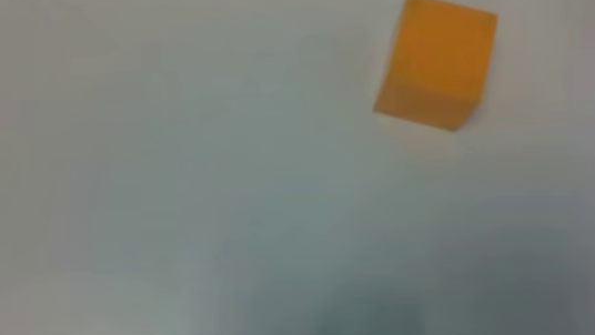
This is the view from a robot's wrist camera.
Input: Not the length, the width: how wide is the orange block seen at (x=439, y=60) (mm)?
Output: Close to 41 millimeters.
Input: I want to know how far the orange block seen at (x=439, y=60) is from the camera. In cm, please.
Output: The depth is 28.4 centimeters.
